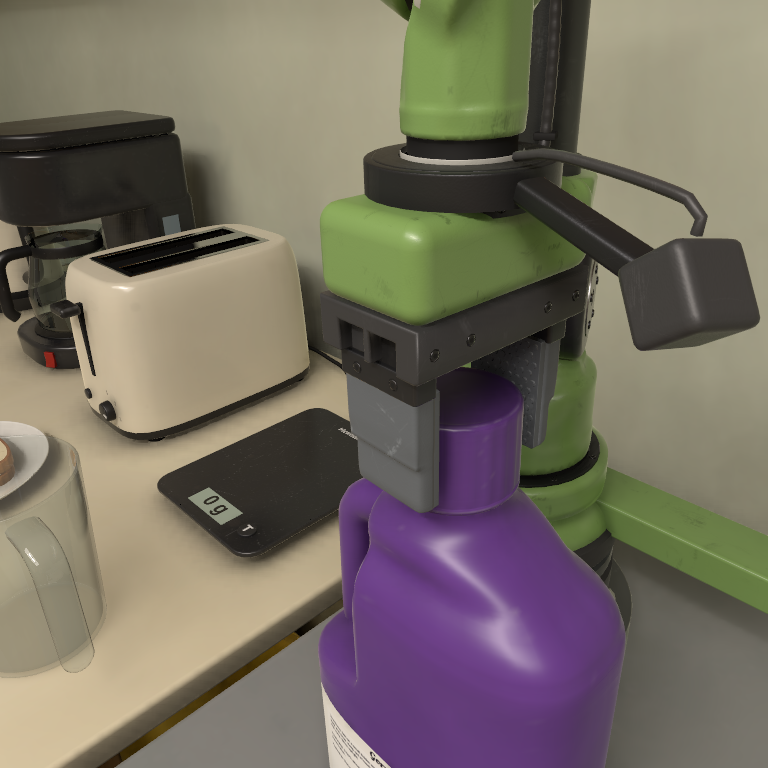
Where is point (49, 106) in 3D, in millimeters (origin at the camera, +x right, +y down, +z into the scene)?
(-703, -583, 1486)

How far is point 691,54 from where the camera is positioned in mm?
550

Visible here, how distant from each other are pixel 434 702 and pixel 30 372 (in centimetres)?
88.1

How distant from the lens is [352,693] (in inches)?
14.15

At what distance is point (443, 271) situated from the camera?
22.3 cm

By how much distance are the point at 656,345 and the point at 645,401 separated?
538mm

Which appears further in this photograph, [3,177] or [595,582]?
[3,177]

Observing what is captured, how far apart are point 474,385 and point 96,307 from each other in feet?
1.89

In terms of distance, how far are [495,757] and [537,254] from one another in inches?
8.09

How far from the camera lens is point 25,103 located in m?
1.58

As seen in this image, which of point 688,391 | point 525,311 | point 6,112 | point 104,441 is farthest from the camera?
point 6,112

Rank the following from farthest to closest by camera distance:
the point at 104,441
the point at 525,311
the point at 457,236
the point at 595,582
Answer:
the point at 104,441 > the point at 595,582 > the point at 525,311 > the point at 457,236

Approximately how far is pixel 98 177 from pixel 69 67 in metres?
0.59

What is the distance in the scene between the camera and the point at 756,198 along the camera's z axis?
1.810ft

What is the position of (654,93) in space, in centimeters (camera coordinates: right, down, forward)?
(22.2, -23.8, 58.1)

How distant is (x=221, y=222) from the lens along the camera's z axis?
1143mm

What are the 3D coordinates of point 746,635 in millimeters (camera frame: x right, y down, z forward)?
(277, 192, 540)

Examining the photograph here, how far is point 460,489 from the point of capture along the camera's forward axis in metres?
0.28

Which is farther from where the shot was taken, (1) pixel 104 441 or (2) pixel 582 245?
(1) pixel 104 441

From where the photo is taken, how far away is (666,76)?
0.57 meters

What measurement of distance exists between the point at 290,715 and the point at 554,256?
15.03 inches

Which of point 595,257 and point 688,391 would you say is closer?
point 595,257

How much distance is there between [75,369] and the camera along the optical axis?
1002 mm
